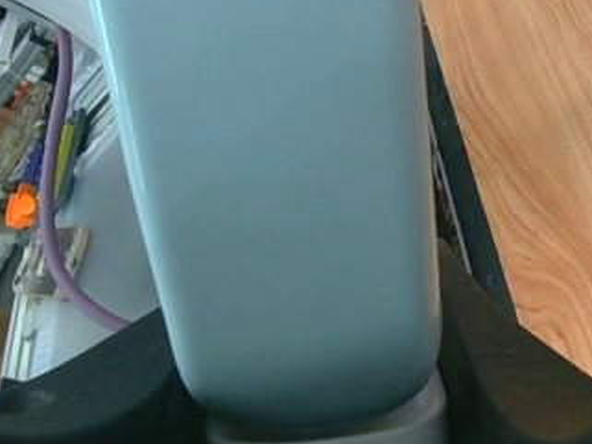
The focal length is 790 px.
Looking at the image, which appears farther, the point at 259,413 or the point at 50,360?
the point at 50,360

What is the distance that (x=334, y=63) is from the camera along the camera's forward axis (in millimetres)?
70

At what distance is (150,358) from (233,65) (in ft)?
0.123

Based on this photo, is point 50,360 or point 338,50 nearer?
point 338,50

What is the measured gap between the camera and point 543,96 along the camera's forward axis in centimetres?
38.1

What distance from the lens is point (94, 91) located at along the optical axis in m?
0.992

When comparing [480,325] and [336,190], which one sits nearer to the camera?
[336,190]

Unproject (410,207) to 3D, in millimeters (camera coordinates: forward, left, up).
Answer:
(77, -11, 1)

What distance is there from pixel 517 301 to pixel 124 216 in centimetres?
48.4

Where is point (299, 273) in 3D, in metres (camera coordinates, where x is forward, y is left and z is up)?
(0.079, -0.001, -0.005)

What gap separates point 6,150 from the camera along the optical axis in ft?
6.094

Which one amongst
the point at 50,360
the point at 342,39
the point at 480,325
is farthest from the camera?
the point at 50,360

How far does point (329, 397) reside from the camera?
8.5 centimetres

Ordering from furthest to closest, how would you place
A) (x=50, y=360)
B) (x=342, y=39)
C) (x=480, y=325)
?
(x=50, y=360) → (x=480, y=325) → (x=342, y=39)

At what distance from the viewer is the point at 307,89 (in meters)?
0.071

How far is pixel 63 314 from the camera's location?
79.3cm

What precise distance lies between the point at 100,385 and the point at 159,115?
29 millimetres

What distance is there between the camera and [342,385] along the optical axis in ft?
0.277

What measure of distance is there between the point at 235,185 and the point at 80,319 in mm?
712

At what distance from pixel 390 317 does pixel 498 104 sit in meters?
0.347

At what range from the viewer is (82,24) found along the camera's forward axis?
15.68 inches

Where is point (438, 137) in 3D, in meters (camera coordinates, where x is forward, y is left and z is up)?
(0.437, -0.080, 0.048)
